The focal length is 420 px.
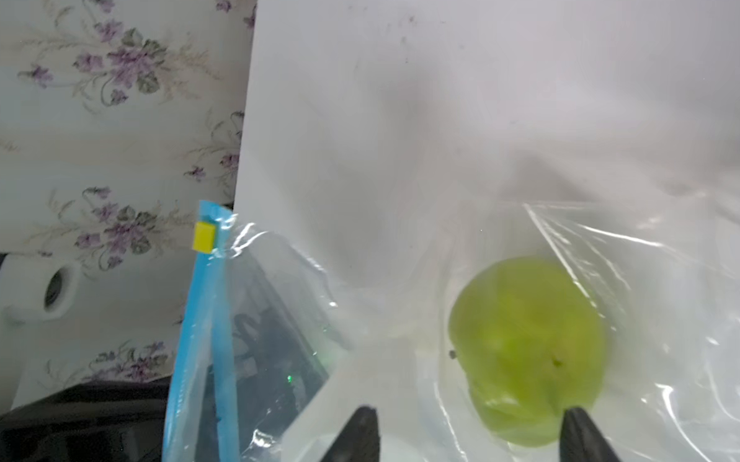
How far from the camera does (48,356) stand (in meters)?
0.66

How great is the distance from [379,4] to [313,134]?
14.0 centimetres

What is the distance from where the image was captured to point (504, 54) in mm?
212

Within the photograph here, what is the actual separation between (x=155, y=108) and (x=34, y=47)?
11.4cm

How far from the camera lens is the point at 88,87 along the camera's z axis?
53.5 cm

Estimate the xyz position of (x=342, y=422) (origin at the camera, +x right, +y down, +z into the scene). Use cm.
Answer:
(-1.5, 12.5, 31.7)

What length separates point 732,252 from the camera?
0.433 feet

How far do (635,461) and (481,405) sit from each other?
0.08 meters

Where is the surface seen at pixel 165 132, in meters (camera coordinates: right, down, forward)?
(-0.251, -0.121, 0.594)

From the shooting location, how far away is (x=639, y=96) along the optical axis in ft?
0.51

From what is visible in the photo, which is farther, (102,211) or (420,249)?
(102,211)

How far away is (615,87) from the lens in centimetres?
16.2

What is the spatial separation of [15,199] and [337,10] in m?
0.43

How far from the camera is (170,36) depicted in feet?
1.78

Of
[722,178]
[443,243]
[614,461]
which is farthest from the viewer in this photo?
[443,243]

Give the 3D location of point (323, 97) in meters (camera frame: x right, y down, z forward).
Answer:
(-0.038, -0.113, 0.387)

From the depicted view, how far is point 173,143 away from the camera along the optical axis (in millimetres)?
605

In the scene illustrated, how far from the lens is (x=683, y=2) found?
136 mm

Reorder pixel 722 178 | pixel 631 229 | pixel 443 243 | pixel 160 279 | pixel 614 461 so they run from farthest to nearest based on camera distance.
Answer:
1. pixel 160 279
2. pixel 443 243
3. pixel 631 229
4. pixel 722 178
5. pixel 614 461

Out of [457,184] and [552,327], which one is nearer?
[552,327]

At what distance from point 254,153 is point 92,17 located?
205 millimetres

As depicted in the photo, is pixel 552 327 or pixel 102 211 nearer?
pixel 552 327

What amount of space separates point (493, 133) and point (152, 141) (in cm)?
50.2
